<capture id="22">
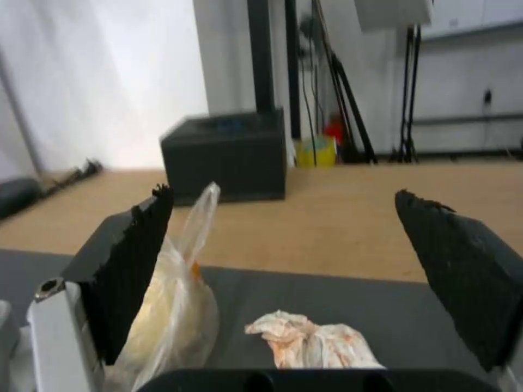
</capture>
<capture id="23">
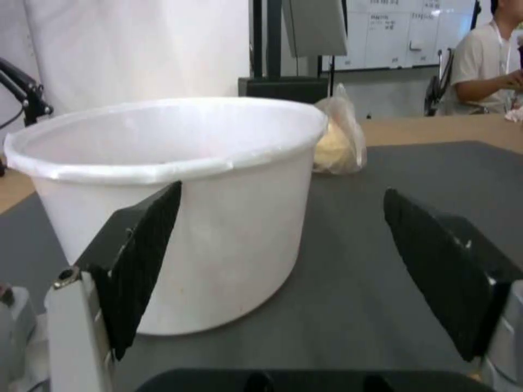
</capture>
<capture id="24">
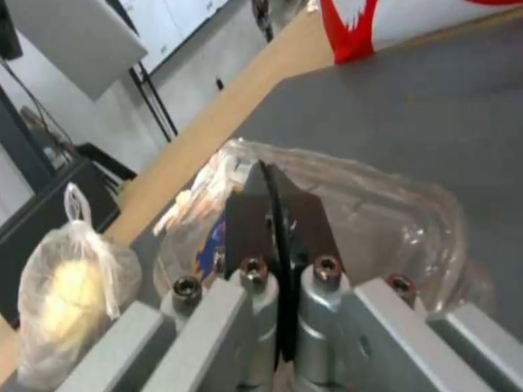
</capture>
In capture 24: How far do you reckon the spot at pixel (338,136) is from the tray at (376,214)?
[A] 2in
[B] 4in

B

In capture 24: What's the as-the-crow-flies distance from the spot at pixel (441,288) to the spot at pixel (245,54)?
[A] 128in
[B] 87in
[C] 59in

A

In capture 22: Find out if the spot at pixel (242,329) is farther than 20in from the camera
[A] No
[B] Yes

A

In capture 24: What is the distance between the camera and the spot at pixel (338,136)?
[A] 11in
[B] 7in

A

